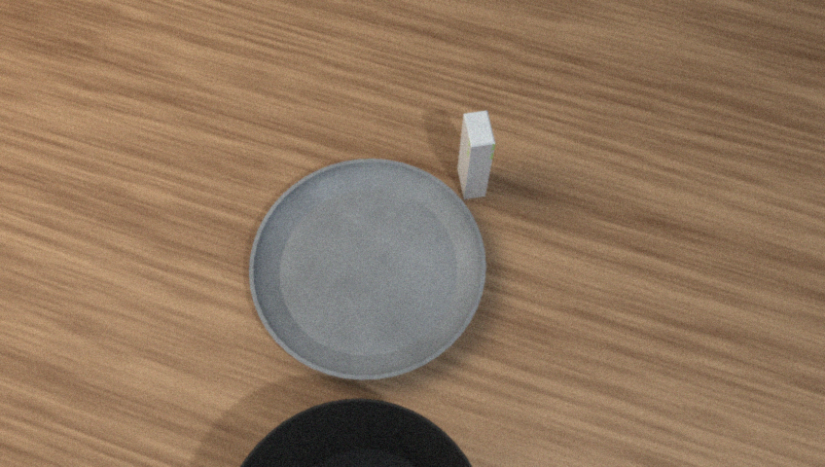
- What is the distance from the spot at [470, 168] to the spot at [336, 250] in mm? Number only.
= 97
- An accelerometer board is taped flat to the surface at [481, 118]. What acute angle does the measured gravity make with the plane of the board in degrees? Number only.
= 90
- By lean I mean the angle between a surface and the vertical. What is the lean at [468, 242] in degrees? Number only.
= 54
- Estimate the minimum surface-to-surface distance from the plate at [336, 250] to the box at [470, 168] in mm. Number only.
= 6
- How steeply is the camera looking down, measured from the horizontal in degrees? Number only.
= 66
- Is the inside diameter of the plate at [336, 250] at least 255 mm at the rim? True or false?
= False
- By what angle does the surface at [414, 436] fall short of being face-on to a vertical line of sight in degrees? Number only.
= 77
